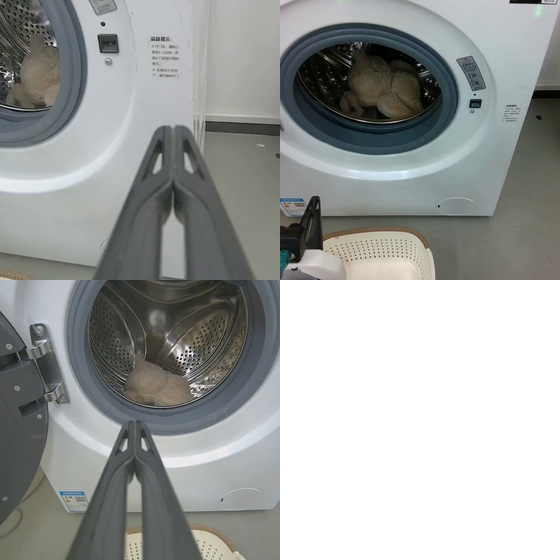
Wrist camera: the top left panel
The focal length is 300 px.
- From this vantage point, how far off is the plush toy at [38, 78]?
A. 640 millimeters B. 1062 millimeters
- A.
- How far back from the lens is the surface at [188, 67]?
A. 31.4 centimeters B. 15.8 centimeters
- A.
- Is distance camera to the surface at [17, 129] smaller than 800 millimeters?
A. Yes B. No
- A.
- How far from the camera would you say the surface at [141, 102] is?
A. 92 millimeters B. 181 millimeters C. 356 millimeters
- C.
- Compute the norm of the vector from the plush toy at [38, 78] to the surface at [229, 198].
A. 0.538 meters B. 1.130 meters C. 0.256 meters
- A.
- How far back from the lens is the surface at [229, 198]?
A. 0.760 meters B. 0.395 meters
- A.
